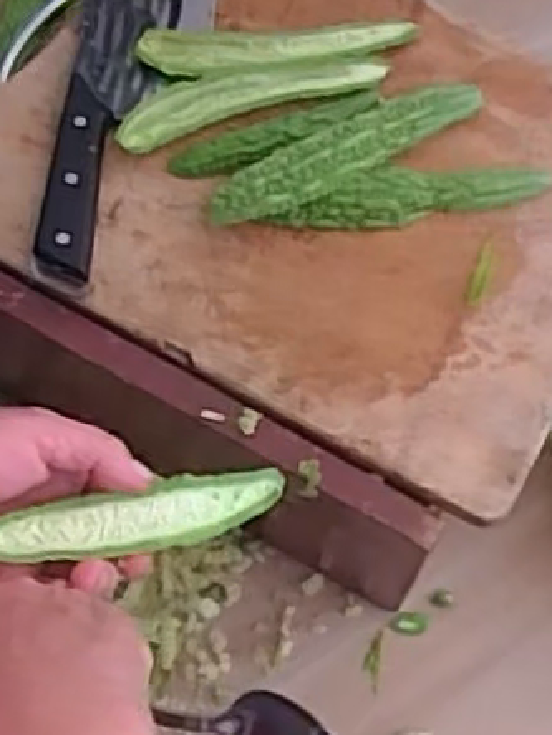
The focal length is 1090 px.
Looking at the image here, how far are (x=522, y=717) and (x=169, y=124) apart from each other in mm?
470

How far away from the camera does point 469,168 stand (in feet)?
2.114

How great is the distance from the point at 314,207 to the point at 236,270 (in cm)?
5.8

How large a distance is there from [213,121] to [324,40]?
0.089 metres

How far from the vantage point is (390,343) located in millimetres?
613

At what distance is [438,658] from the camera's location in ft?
2.569

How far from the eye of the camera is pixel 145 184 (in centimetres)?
65.2

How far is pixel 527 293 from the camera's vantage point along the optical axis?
24.44 inches

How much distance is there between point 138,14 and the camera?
69.1cm

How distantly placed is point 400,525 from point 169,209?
0.228 m

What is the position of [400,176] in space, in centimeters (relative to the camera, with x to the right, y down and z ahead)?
(7.4, -11.4, 63.7)

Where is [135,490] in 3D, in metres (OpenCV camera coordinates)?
(-0.059, 0.052, 0.484)

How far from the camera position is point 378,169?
0.634 metres

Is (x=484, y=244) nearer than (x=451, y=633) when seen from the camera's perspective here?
Yes

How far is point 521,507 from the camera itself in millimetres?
796

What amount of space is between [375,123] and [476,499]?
9.02 inches

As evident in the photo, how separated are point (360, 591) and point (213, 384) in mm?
254

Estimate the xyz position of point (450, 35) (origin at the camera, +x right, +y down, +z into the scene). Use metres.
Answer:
(0.113, -0.216, 0.684)

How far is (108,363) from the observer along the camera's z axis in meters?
0.624

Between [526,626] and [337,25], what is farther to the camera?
[526,626]
